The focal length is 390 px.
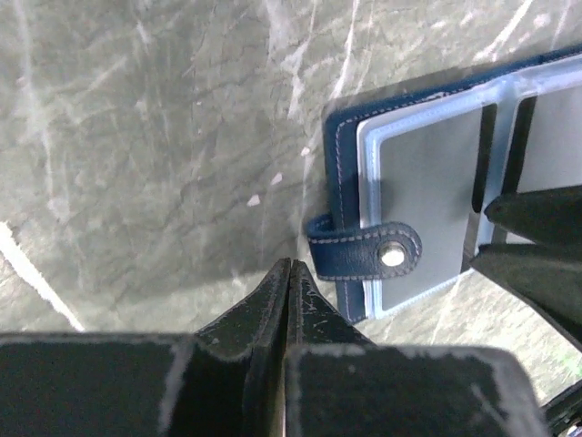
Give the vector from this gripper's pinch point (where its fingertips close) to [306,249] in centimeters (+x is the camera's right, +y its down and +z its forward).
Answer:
(0.6, -0.6, 0.7)

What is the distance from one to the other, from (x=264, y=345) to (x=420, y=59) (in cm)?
11.3

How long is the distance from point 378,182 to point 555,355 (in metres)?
0.313

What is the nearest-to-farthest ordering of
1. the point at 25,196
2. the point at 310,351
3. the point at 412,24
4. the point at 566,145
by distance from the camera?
the point at 310,351, the point at 25,196, the point at 412,24, the point at 566,145

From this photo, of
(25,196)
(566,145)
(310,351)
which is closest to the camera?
(310,351)

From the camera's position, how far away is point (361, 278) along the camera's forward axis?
142mm

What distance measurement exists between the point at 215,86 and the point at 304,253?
0.240 ft

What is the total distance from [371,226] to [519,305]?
17.4 centimetres

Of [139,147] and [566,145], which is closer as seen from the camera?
[139,147]

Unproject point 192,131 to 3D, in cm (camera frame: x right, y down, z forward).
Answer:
(-2.9, -2.5, 11.7)

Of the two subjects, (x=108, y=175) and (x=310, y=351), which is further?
(x=108, y=175)

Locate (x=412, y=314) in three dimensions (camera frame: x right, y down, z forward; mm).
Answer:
(66, 52, 210)

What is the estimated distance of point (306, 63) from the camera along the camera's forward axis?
0.120 meters

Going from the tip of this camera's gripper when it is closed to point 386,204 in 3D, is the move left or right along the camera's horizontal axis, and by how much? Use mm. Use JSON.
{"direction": "right", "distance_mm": 36}

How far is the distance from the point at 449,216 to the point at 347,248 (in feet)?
0.181

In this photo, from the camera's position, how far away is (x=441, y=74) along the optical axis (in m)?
0.142

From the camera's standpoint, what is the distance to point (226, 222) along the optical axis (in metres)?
0.136

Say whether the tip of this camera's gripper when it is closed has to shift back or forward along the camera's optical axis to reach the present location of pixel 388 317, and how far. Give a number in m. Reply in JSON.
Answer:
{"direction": "forward", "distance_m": 0.053}

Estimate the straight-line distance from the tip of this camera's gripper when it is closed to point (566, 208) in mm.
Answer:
111

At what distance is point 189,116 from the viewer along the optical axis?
0.114m

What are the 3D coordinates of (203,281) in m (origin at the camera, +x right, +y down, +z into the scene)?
(-0.032, 0.023, 0.144)

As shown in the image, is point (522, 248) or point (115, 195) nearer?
point (115, 195)

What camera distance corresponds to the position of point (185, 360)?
3.4 cm

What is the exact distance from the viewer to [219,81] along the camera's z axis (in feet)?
0.370

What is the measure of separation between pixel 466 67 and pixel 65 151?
138mm

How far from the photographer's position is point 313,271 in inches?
6.43

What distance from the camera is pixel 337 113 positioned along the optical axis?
0.132 m
